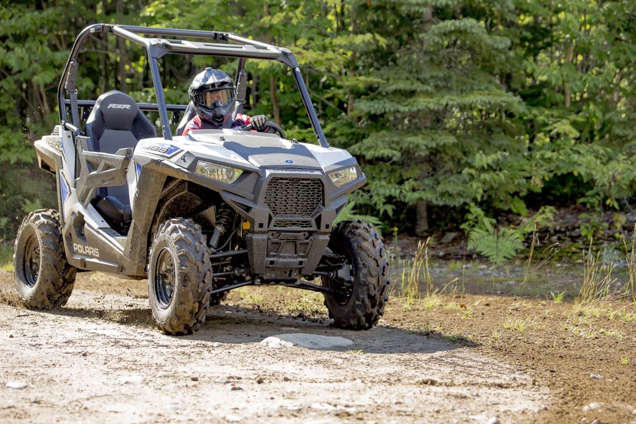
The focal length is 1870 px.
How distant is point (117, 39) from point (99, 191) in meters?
19.7

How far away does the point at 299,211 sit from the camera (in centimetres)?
1370

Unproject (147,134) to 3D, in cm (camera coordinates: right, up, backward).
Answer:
(-166, 75, -1815)

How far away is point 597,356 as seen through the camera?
12.6m

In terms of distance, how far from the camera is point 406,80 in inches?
1110

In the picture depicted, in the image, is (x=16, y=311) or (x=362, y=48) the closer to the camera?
(x=16, y=311)

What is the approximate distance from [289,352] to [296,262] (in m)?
1.61

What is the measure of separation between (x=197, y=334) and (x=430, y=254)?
16.0m

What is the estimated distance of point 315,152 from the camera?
14.2 meters

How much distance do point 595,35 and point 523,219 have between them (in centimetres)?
310

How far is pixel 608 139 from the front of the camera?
2961 centimetres

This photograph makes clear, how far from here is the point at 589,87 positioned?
3013cm

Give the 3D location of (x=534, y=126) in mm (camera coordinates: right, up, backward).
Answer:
(3659, 1452, -31559)

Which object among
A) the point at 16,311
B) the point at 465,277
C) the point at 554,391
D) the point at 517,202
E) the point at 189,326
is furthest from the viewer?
the point at 517,202

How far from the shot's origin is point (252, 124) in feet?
50.3

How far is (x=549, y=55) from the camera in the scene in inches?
1320

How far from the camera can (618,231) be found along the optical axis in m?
29.7

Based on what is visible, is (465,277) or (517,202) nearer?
(465,277)

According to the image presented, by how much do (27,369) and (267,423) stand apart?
2.80 metres

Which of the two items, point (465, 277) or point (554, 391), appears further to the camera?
point (465, 277)

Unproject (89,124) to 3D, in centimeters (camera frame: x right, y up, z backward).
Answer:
(-213, 81, -1745)

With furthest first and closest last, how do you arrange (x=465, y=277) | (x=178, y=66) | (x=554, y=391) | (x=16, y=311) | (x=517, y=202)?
(x=178, y=66)
(x=517, y=202)
(x=465, y=277)
(x=16, y=311)
(x=554, y=391)

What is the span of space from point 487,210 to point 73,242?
16.4 metres
